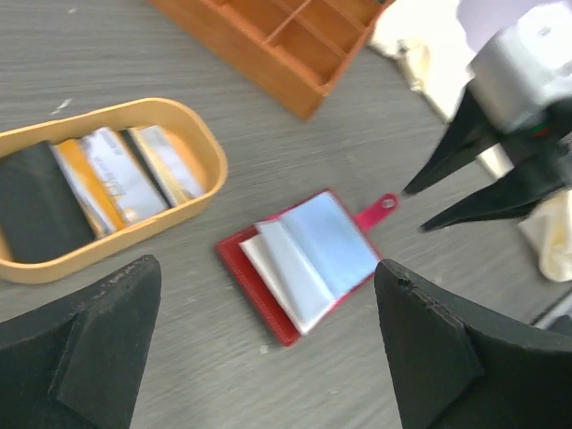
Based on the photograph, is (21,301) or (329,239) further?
(329,239)

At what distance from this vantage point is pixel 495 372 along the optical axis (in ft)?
0.226

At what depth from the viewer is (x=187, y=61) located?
1.393ft

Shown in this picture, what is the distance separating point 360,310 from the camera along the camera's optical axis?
382mm

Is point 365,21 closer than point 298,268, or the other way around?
point 298,268

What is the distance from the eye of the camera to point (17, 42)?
0.343 metres

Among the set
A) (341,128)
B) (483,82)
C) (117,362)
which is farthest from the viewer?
(341,128)

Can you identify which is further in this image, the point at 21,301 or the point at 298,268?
the point at 298,268

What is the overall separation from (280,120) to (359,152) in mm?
105

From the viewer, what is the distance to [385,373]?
0.363 m

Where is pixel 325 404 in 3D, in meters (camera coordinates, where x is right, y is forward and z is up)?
(0.031, 0.324, -0.153)

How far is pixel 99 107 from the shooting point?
0.352 meters

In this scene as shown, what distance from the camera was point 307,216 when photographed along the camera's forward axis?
39.0cm

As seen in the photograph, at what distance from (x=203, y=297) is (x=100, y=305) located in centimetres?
22.8

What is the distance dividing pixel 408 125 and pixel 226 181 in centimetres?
29.9

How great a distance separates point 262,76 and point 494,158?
0.371 meters

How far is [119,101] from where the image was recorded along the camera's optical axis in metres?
0.364

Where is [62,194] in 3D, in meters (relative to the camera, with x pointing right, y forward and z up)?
(-0.154, 0.270, 0.014)

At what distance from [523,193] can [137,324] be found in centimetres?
23.1

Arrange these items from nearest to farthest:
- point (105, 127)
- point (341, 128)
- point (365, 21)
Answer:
point (105, 127), point (341, 128), point (365, 21)

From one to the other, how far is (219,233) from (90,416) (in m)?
0.263

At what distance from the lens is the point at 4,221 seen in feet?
0.839

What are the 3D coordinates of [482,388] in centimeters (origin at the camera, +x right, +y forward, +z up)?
(3.5, 7.3, -3.1)
